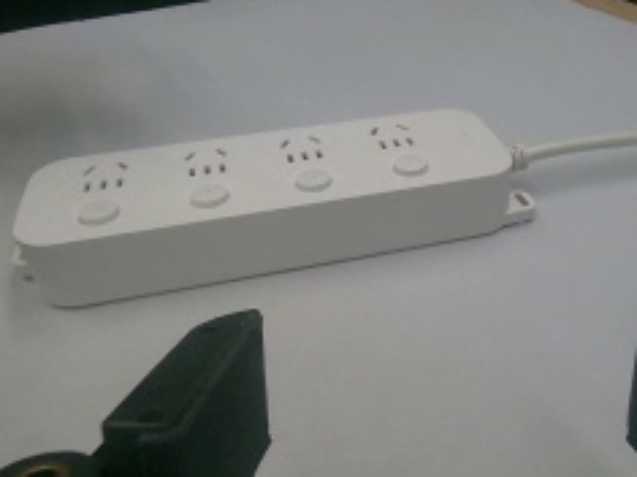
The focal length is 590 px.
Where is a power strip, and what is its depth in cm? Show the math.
Pixel: (153, 220)
Edges: (17, 242), (511, 157)
Apparent size = √((511 - 17)² + (242 - 157)²) = 501 px
Actual size ≈ 19.9 cm
Depth = focal length × actual size / apparent size = 590 × 19.9 / 501 = 23.4 cm
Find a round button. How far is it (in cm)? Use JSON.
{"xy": [98, 210], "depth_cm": 22.8}
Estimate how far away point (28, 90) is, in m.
0.39
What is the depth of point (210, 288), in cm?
24.4
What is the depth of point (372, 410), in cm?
19.8
